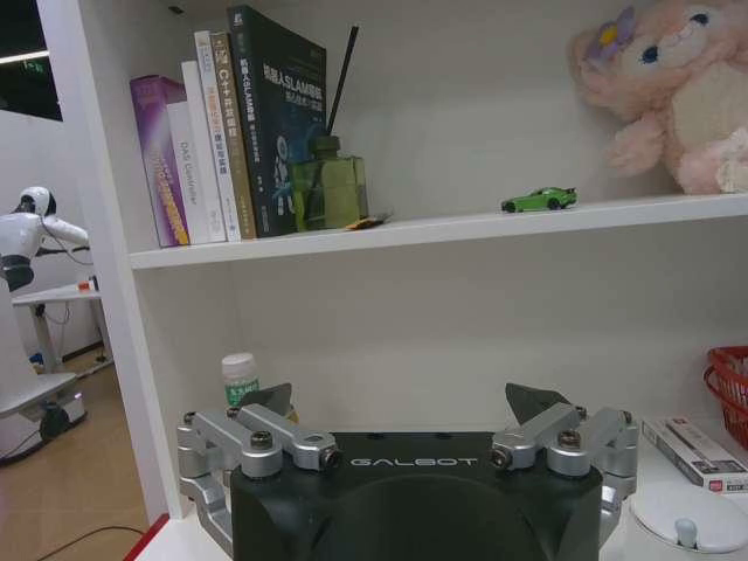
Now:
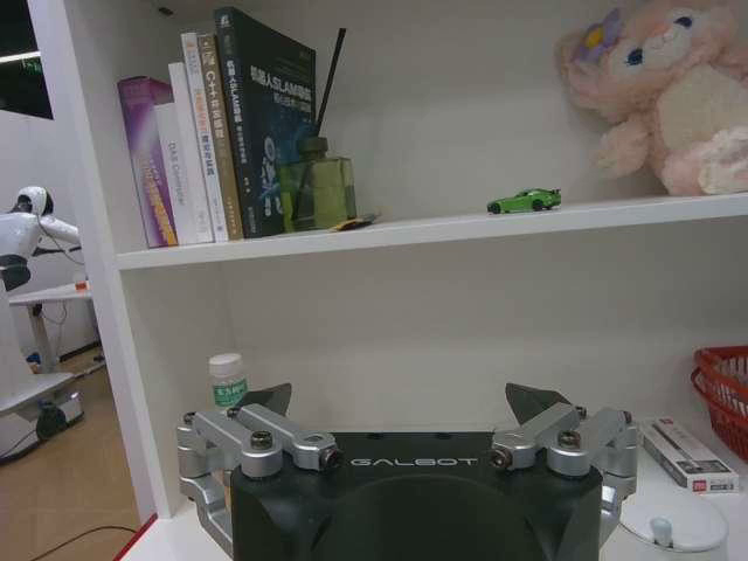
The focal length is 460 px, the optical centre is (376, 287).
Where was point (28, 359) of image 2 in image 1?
[31, 359]
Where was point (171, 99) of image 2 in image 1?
[183, 98]
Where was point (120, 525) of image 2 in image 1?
[125, 525]
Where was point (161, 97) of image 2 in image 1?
[174, 96]
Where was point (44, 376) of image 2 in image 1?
[47, 377]
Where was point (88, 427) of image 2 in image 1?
[91, 427]
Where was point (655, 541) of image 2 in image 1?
[678, 542]
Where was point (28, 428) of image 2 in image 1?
[32, 428]
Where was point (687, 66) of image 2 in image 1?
[703, 63]
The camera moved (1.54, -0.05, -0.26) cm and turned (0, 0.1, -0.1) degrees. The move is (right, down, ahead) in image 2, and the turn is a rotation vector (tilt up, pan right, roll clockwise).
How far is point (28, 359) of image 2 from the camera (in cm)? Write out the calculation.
In image 1: (31, 359)
Lens distortion: small
Corrected for the turn = (31, 359) rotated by (0, -0.1, 0.1) degrees = (30, 358)
Shift in x = 30 − 28 = 2 px, too small to triangulate
Depth by eye ≈ 328.4 cm
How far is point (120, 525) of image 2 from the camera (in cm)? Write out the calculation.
In image 1: (125, 525)
Lens distortion: small
Corrected for the turn = (125, 525) rotated by (0, -0.1, 0.1) degrees = (124, 525)
Shift in x = 124 − 120 = 4 px, too small to triangulate
Depth by eye ≈ 173.8 cm
